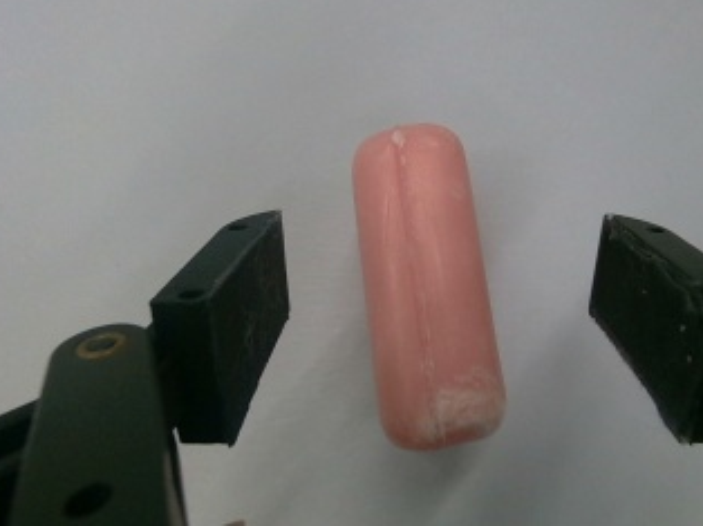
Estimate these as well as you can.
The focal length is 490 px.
how big is the pink sausage lengthwise
Report lengths in cm. Number only.
Answer:
7.7
Could you tell me whether the pink sausage would fit into a gap 6 cm wide?
Answer:
yes
From the camera, how far is the pink sausage, in cm? Number only.
Answer:
11.2
